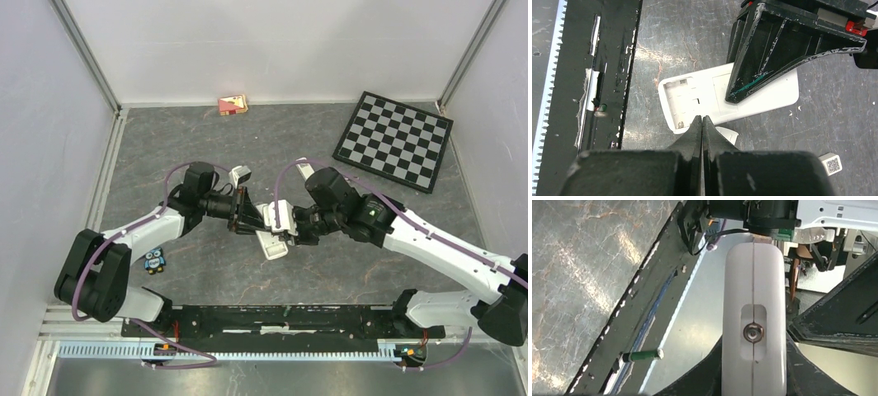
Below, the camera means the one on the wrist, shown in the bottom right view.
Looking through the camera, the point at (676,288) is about 0.47 m away.
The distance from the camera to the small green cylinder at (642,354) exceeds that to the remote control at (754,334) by 0.30 m.
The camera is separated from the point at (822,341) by 0.16 m.
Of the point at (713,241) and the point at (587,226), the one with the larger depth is the point at (713,241).
